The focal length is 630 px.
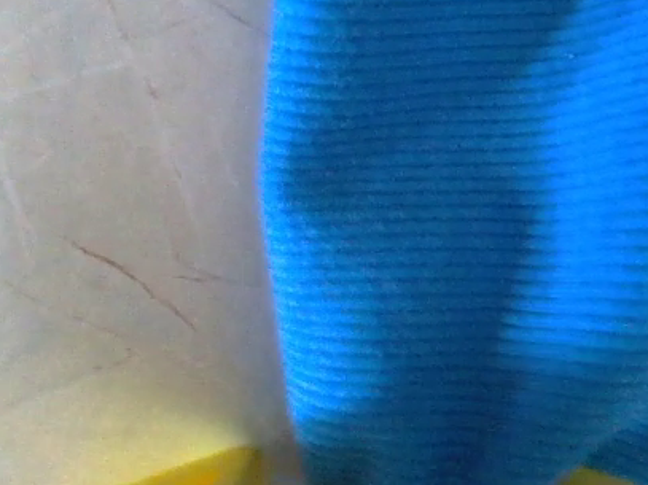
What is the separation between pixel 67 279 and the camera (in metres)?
0.077

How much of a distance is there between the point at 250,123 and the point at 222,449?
47mm

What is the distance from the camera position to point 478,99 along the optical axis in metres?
0.071

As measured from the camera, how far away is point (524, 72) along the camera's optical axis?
7.4 centimetres

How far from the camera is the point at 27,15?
0.215ft

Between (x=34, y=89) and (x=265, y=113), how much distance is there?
2.5 cm

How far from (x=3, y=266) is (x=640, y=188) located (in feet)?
0.241

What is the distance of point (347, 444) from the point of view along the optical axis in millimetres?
76

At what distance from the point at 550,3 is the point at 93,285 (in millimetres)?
65

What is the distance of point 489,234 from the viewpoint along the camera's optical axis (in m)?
0.072

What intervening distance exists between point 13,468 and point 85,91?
0.052m

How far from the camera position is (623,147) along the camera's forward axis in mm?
69

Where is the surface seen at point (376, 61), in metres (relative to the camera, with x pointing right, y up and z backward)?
(0.006, 0.019, -0.067)

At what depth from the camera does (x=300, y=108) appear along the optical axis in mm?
68

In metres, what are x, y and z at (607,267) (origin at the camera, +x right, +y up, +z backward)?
(0.031, -0.003, -0.067)

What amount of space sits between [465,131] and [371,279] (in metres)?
0.020

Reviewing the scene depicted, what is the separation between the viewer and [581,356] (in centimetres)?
7.0

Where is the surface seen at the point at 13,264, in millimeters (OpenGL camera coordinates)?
(-36, -3, -75)
